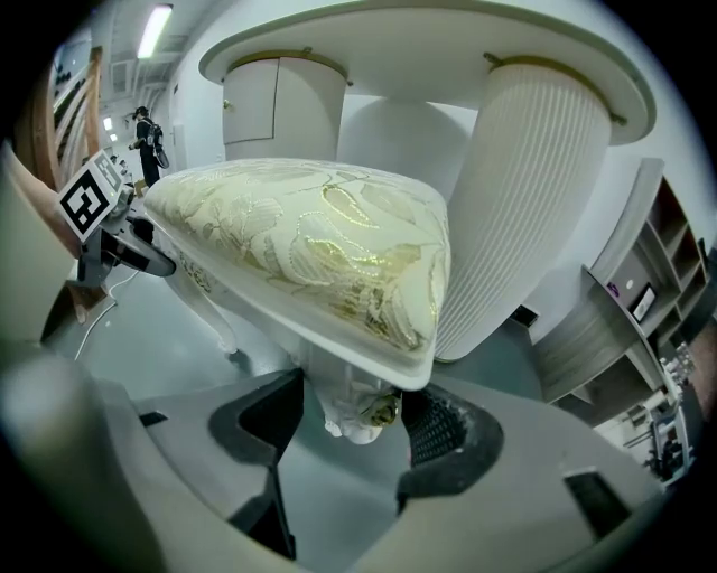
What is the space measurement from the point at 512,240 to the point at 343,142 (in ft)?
2.600

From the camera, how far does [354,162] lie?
0.677 meters

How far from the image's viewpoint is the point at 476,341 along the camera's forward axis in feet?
1.221

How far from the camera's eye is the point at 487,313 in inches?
12.06

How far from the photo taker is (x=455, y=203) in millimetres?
297

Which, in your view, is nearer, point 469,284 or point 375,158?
point 469,284

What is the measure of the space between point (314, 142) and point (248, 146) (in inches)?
7.16

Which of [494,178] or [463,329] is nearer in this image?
[494,178]

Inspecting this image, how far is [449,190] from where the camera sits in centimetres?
57.3

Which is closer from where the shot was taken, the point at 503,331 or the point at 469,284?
the point at 469,284

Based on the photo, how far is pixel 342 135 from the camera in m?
0.620

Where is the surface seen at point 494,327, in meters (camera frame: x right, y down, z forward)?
(0.327, 0.096, 0.336)

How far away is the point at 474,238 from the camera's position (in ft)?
0.864

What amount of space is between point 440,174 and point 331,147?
42.7cm

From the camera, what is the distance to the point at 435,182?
1.917 feet

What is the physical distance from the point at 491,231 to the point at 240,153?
607mm

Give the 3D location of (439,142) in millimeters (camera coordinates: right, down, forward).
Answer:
(310, -550, 489)

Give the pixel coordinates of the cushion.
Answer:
(324, 245)
